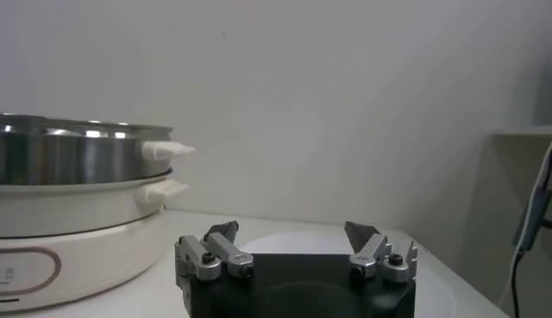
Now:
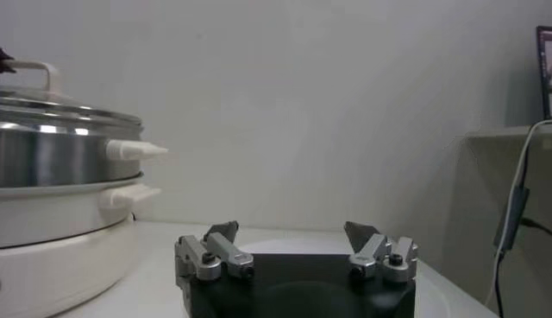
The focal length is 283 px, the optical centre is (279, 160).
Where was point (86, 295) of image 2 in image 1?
[125, 278]
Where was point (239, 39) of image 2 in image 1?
[261, 36]
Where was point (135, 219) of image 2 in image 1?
[165, 209]
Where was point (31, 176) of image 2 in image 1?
[79, 175]
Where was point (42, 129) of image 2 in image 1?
[88, 134]
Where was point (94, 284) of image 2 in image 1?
[131, 268]
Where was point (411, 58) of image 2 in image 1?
[435, 53]
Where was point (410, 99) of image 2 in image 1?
[431, 96]
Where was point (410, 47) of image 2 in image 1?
[434, 42]
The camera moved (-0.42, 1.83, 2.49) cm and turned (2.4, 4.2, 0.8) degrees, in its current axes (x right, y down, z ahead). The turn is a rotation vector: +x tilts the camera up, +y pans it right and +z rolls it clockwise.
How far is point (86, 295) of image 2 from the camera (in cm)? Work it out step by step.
Same point in image 1: (125, 278)
Lens distortion: small
Corrected for the turn = (125, 278) rotated by (-2.4, -4.2, -0.8) degrees = (95, 300)
Shift in x = 95 - 86 = 9 px, too small to triangulate
Estimated depth ~ 33.7 cm
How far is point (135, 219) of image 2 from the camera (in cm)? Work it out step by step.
Same point in image 1: (165, 209)
Lens distortion: small
Corrected for the turn = (165, 209) rotated by (-2.4, -4.2, -0.8) degrees = (140, 225)
Shift in y = 225 - 219 = 6 px, too small to triangulate
Estimated depth ~ 70.4 cm
